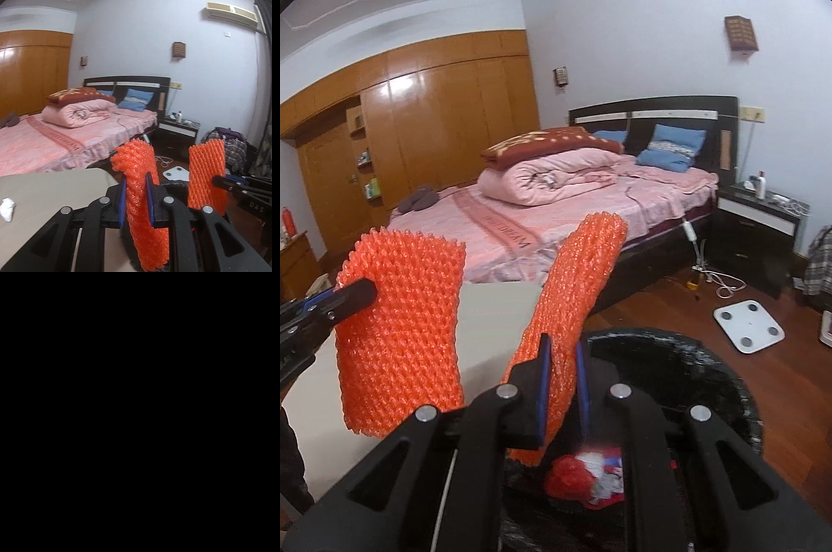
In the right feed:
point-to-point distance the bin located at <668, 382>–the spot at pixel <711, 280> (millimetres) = 1139
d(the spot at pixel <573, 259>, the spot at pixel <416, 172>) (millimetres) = 3379
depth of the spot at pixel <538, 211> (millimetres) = 1151
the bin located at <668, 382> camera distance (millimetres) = 330
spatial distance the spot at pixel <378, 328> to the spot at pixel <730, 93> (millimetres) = 1868
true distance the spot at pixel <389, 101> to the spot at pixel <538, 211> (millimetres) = 2834
